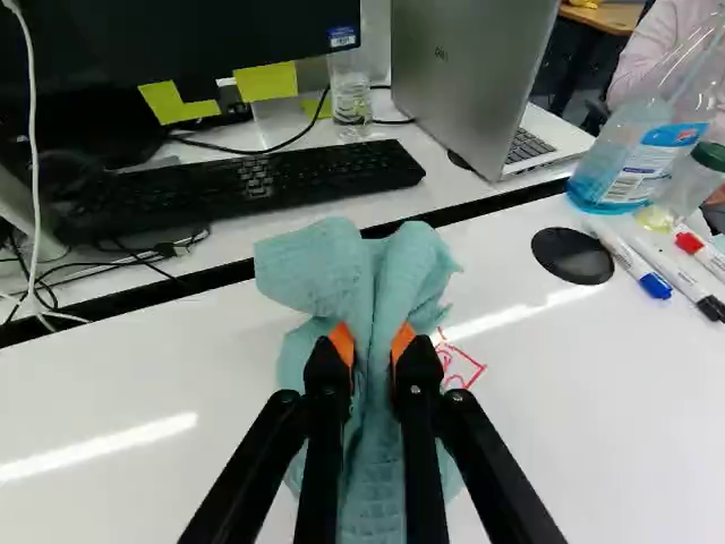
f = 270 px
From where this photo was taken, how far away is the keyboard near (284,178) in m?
0.351

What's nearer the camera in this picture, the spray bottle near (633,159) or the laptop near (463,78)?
spray bottle

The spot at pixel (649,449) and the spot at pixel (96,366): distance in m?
0.469

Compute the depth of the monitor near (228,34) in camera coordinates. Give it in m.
0.261

